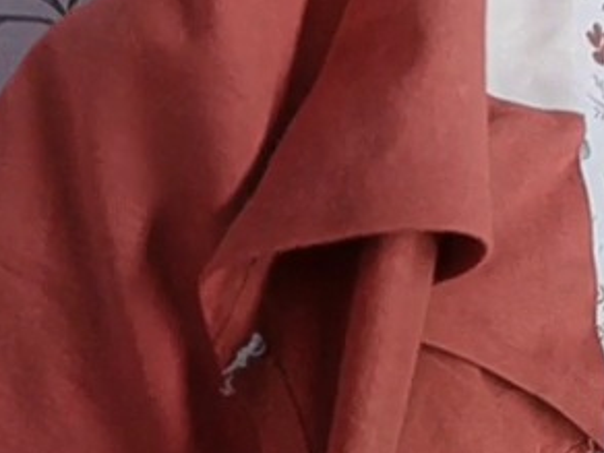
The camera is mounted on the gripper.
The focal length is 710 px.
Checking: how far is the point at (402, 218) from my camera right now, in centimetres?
roughly 10.3 centimetres

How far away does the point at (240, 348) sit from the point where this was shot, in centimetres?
roughly 12.7 centimetres

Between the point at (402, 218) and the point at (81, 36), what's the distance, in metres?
roughly 0.069 metres

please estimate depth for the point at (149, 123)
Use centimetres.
roughly 12.4 centimetres

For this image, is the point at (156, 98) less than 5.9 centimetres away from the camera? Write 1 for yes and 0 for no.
0

